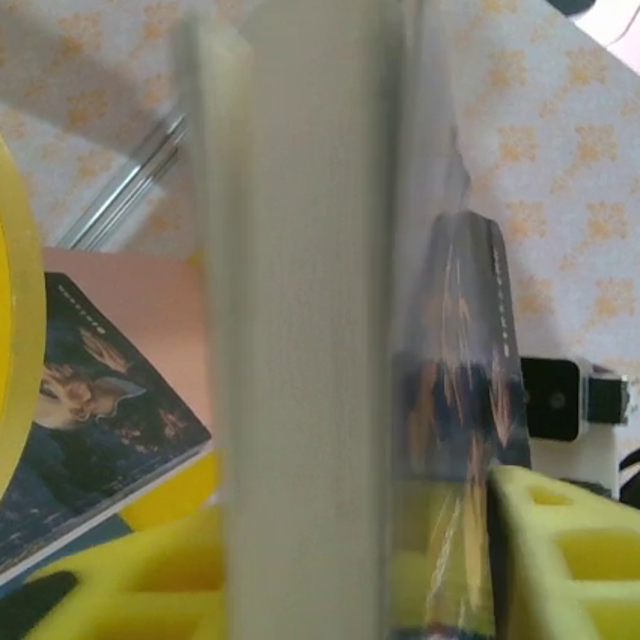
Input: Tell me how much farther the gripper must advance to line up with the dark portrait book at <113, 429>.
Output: 165 mm
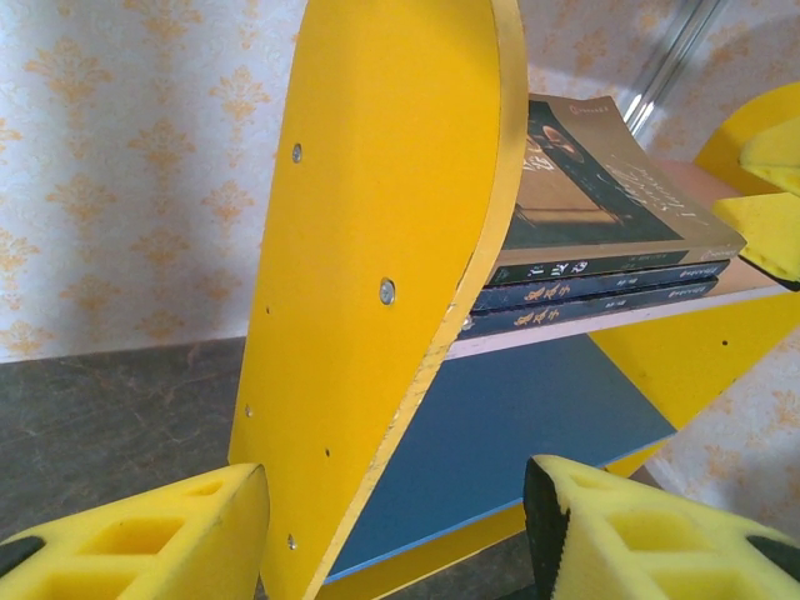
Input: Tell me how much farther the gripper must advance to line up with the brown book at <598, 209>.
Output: 182 mm
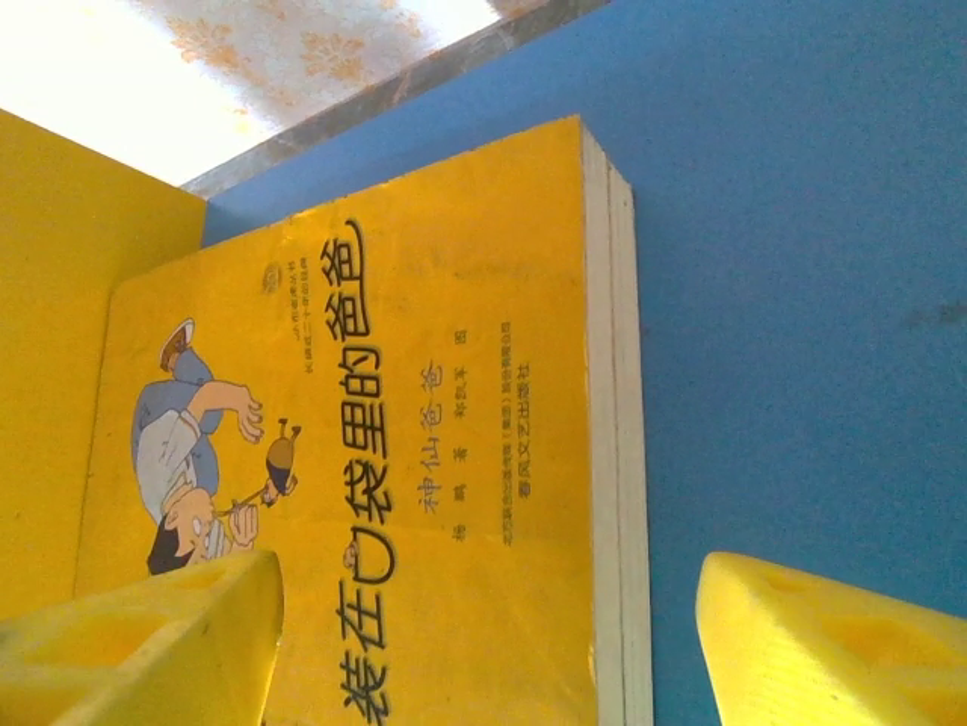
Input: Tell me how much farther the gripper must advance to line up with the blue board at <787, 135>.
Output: 74 mm
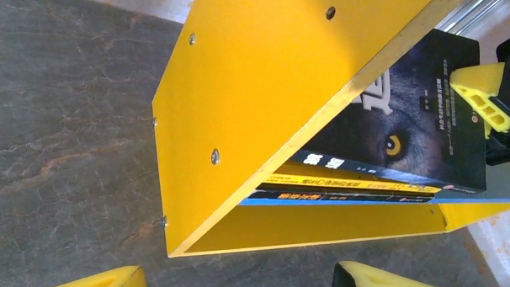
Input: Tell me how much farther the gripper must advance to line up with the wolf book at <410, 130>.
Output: 173 mm
